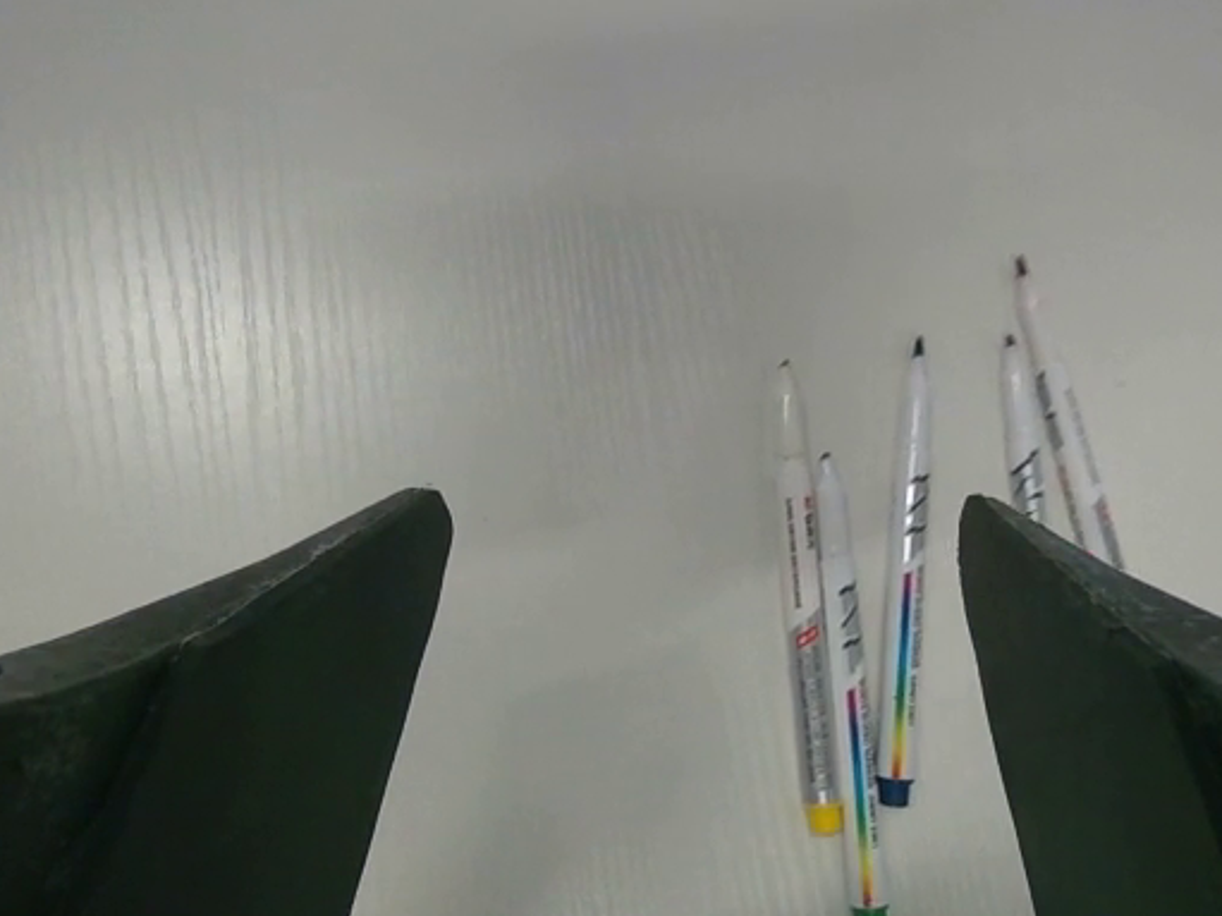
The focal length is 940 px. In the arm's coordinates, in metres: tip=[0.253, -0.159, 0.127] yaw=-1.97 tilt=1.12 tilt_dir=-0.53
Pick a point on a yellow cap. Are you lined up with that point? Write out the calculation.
Yellow cap: at (826, 816)
Going straight down, the gripper lands at: (643, 564)
Error right in the picture: about 0.050 m
Error up in the picture: about -0.067 m
Picture right, in the arm's axes = (cos(yaw), sin(yaw)) = (cos(-1.97), sin(-1.97)) = (-0.389, -0.921)
Picture up, in the arm's axes = (-sin(yaw), cos(yaw)) = (0.921, -0.389)
Move = error right * picture right + error up * picture up = 0.050 * (-0.389, -0.921) + (-0.067) * (0.921, -0.389) = (-0.081, -0.020) m
Goal = tip + move = (0.253, -0.159) + (-0.081, -0.020) = (0.172, -0.179) m
Length of the move = sqrt((-0.081)^2 + (-0.020)^2) = 0.083 m
Lined up (within 0.02 m)? 0.083 >= 0.02, so no
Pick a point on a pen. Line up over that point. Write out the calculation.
Pen: at (795, 479)
Going straight down, the gripper lands at: (643, 564)
Error right in the picture: about 0.043 m
Error up in the picture: about 0.025 m
Picture right, in the arm's axes = (cos(yaw), sin(yaw)) = (cos(-1.97), sin(-1.97)) = (-0.389, -0.921)
Picture up, in the arm's axes = (-sin(yaw), cos(yaw)) = (0.921, -0.389)
Move = error right * picture right + error up * picture up = 0.043 * (-0.389, -0.921) + 0.025 * (0.921, -0.389) = (0.006, -0.049) m
Goal = tip + move = (0.253, -0.159) + (0.006, -0.049) = (0.259, -0.208) m
Length of the move = sqrt(0.006^2 + (-0.049)^2) = 0.049 m
Lined up before moving (within 0.02 m)? 0.049 >= 0.02, so no
